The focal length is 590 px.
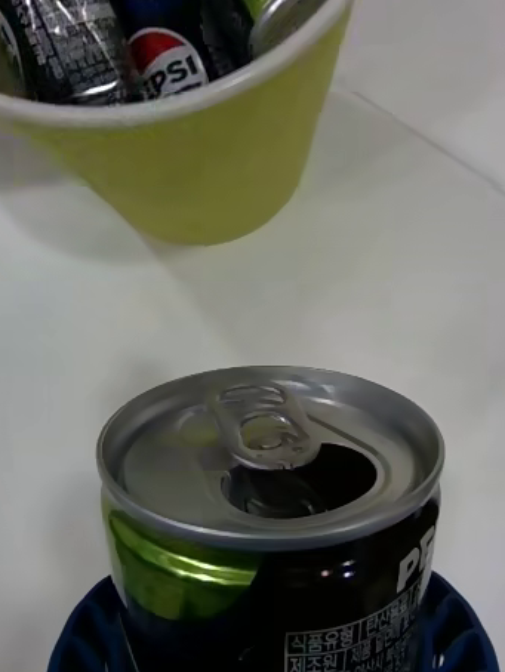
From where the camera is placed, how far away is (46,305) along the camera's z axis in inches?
16.49

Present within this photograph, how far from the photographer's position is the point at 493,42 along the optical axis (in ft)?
1.408

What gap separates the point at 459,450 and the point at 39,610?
30.5cm

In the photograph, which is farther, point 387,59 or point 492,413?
point 387,59

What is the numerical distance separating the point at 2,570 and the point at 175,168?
0.300m

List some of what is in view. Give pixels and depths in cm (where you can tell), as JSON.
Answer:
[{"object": "can", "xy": [268, 555]}, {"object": "green bin", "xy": [200, 162], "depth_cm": 24.8}]

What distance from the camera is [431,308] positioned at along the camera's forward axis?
1.331ft

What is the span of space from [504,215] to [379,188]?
9.0 cm

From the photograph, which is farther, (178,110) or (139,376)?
(139,376)

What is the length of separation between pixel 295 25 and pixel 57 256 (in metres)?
0.243

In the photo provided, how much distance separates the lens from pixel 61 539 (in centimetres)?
38.9

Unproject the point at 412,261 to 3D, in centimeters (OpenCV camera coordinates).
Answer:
(11.2, -5.2, 41.1)

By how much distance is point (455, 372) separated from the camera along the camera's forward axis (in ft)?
1.307

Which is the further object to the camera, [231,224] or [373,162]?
[373,162]

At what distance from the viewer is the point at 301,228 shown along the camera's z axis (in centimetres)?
41.8

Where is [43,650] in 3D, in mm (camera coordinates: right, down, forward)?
(-140, 210, 375)

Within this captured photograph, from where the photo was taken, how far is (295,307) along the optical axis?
16.15 inches

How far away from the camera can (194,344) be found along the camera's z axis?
41.0 cm
